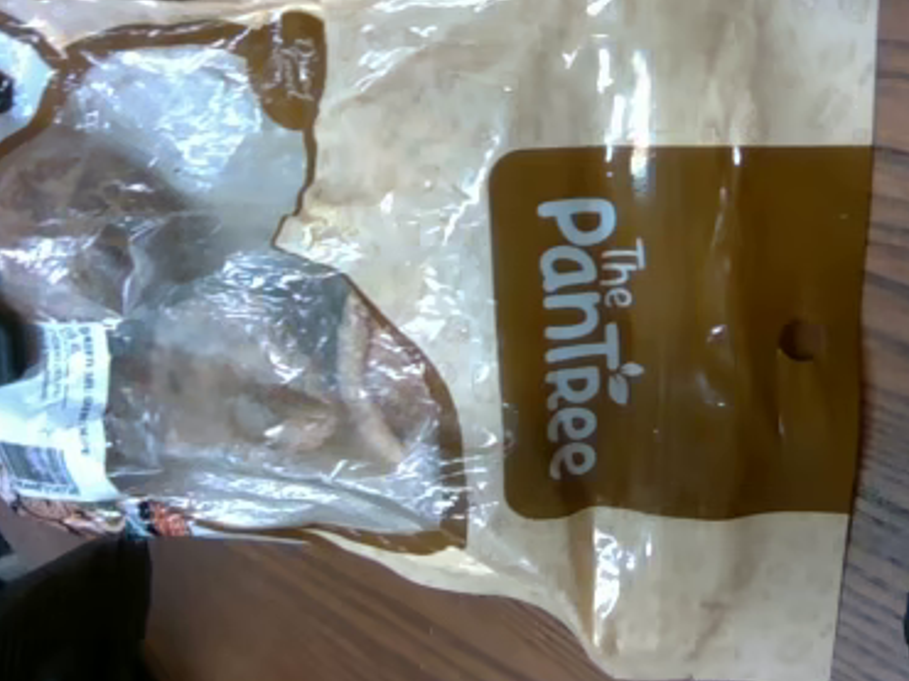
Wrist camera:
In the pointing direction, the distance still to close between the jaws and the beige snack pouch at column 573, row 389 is 6.7 cm.
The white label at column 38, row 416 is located 15.2 cm from the end effector's fingertips.
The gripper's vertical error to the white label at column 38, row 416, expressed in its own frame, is 3.5 cm down.
